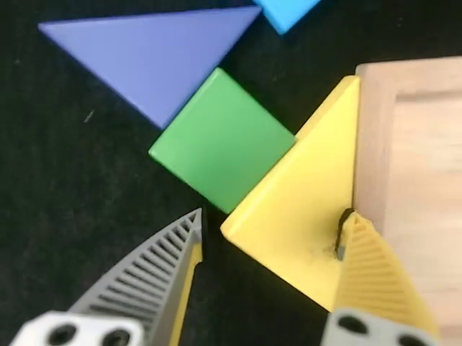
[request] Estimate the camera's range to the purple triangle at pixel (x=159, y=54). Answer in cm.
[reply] I'd estimate 10 cm.
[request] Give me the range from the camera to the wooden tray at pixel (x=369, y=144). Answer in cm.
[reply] Roughly 11 cm from the viewpoint.
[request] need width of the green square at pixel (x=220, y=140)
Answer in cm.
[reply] 3 cm or so.
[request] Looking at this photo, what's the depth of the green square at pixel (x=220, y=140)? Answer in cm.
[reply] Depth: 10 cm.
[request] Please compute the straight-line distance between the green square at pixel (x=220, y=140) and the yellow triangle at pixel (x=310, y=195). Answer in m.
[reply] They're about 0.04 m apart.
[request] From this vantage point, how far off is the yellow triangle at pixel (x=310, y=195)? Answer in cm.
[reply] About 11 cm.
